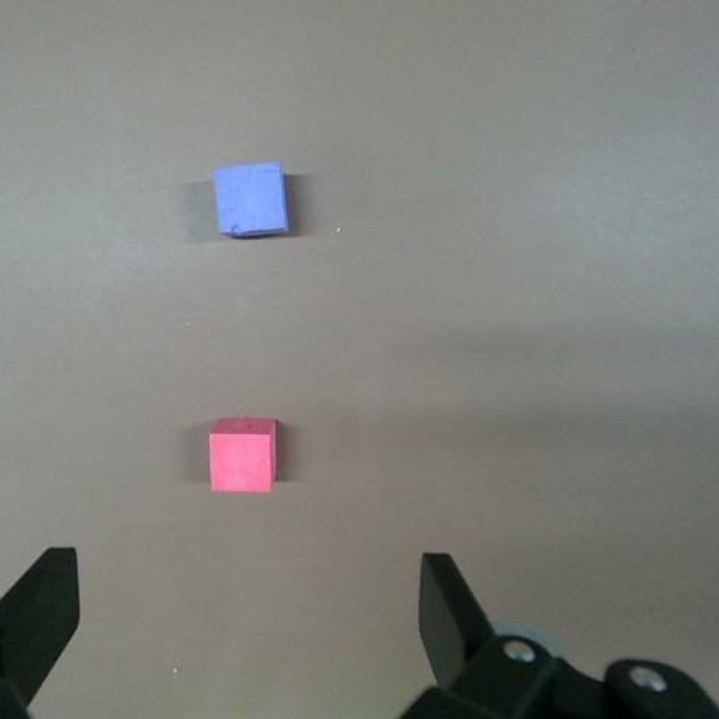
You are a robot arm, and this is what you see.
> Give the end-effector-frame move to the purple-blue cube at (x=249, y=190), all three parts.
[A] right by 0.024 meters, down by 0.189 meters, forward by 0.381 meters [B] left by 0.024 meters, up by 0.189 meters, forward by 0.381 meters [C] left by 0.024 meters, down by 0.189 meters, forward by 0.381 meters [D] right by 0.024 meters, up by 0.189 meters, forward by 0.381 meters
B
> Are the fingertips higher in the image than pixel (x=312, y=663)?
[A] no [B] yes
B
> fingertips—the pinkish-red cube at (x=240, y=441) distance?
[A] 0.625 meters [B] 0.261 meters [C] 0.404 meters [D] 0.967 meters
C
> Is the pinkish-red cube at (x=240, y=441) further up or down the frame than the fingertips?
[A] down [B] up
B
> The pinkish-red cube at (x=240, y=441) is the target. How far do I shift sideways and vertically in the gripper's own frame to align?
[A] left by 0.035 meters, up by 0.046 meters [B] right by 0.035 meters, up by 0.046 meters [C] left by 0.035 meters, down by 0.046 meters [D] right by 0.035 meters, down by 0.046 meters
C
